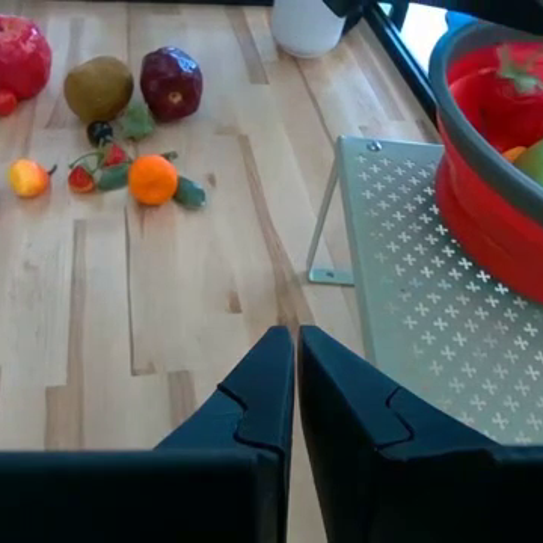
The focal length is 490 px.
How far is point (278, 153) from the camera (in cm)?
51.3
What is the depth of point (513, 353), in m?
0.230
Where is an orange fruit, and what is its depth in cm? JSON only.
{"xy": [151, 175], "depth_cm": 42.5}
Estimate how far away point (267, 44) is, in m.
0.648
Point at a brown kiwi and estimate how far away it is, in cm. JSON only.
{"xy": [98, 83], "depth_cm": 47.6}
